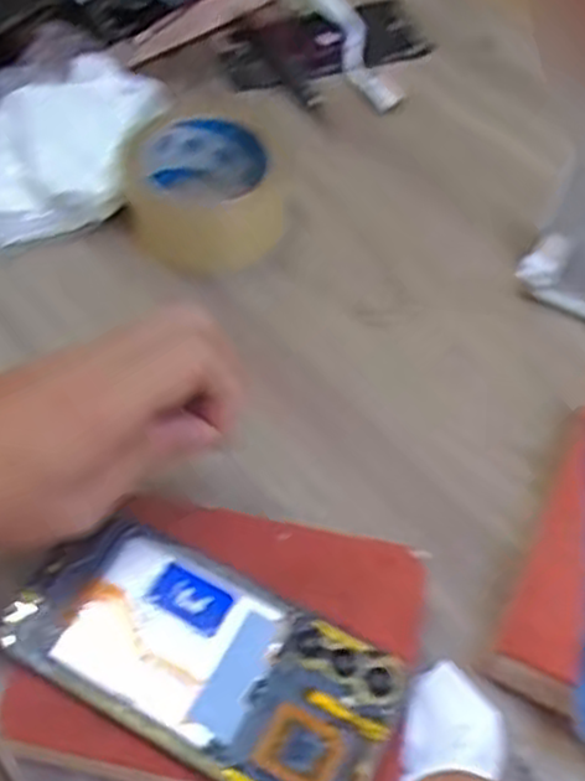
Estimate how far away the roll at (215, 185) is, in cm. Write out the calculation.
Edges: (205, 97), (205, 274)
Physical size ≈ 11.1 cm
Apparent size = 274 - 97 = 177 px
Focal length ≈ 900 px
Depth = focal length × physical size / apparent size = 900 × 11.1 / 177 = 56.4 cm
